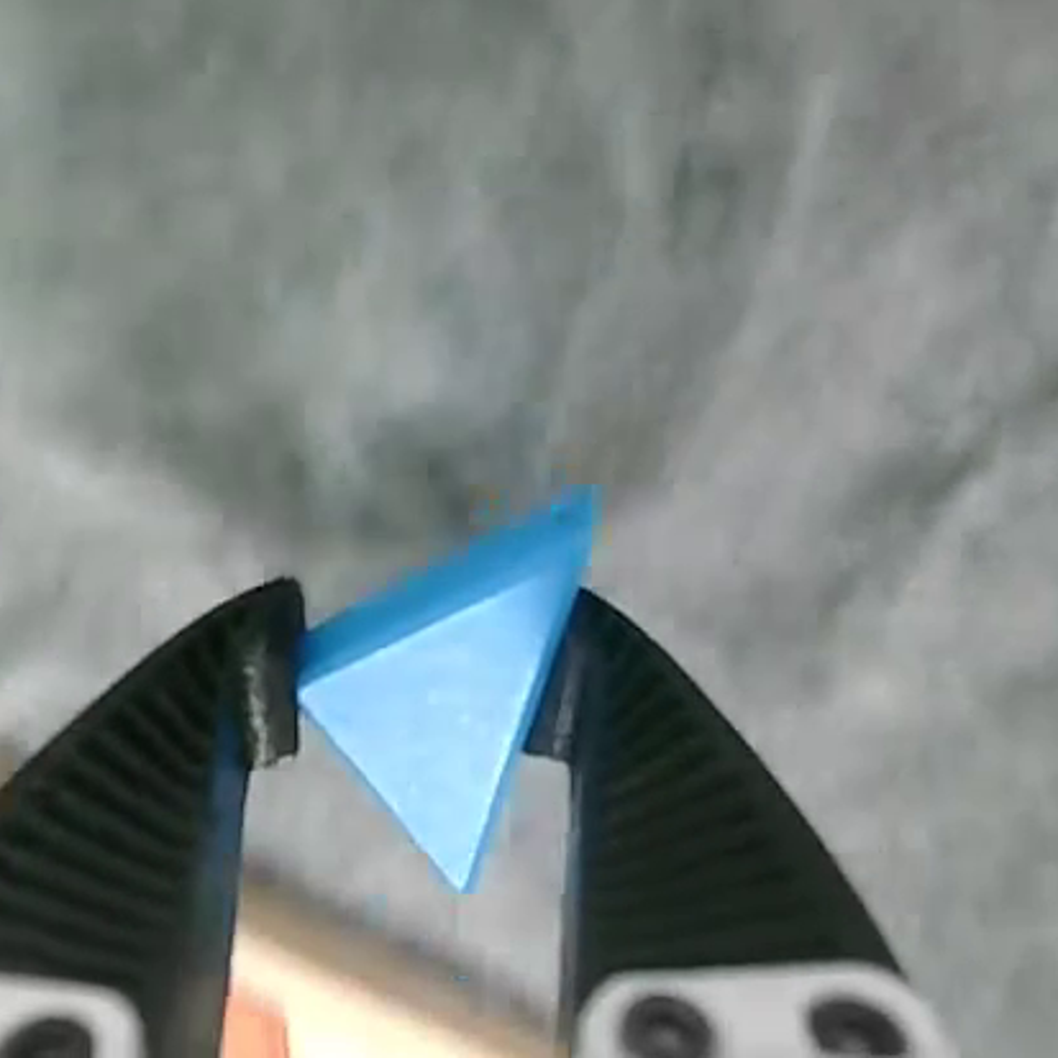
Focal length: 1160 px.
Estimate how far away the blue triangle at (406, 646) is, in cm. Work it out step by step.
Real size ≈ 2.2 cm
Edge pixels: (332, 620), (542, 694)
Apparent size = sqrt((542 - 332)^2 + (694 - 620)^2) = 223 px
Depth = focal length * real size / apparent size = 1160 * 2.2 / 223 = 11.4 cm
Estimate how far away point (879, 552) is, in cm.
13.8
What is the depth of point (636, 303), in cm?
11.9
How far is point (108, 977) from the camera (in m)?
0.080
